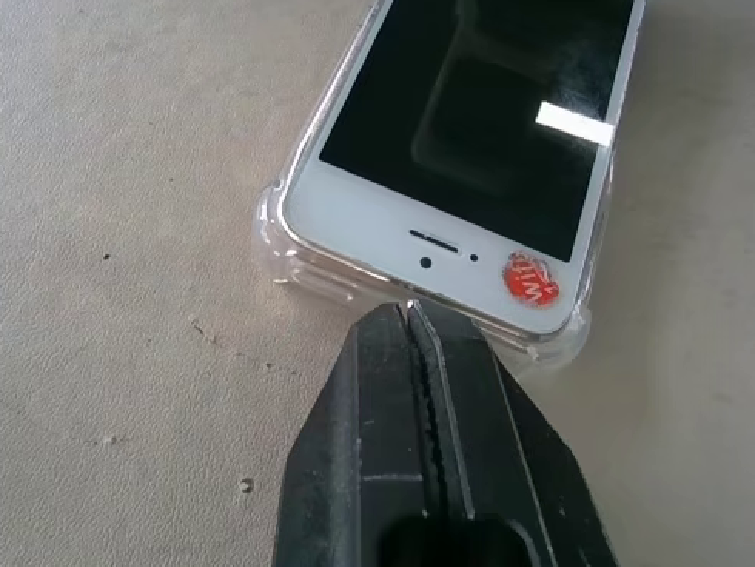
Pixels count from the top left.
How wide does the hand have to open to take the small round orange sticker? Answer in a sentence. I'd estimate 11 millimeters.
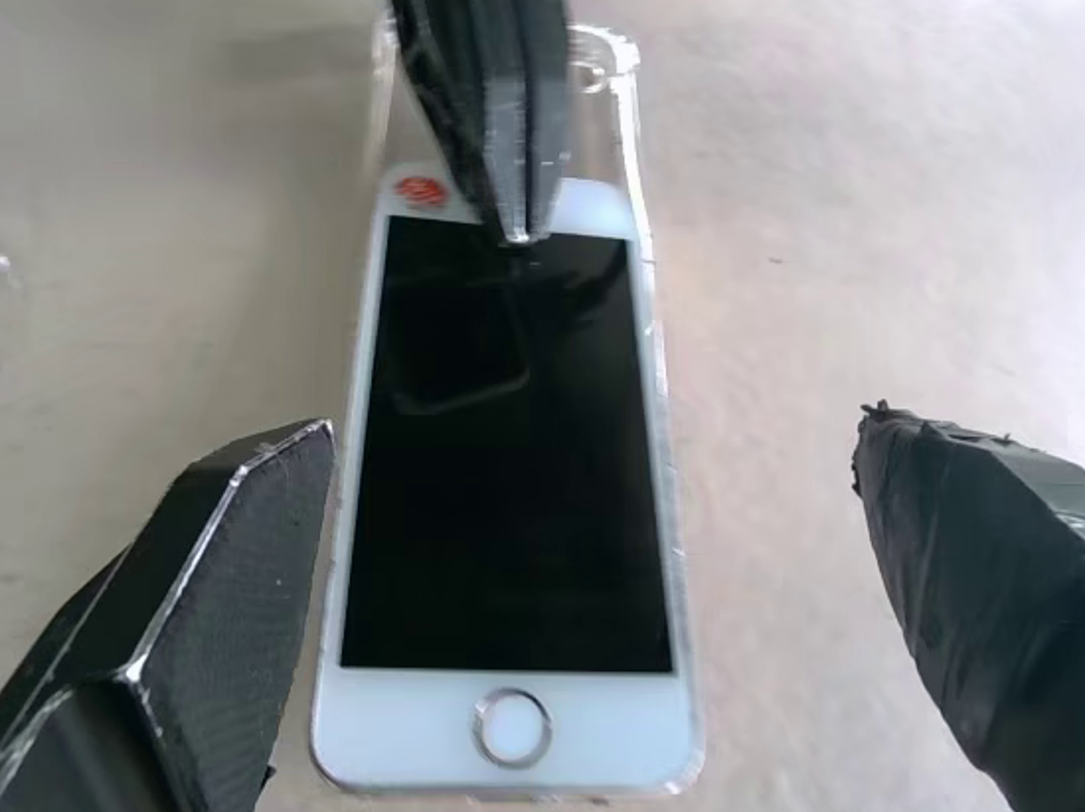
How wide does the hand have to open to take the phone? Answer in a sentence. I'd estimate 54 millimeters.
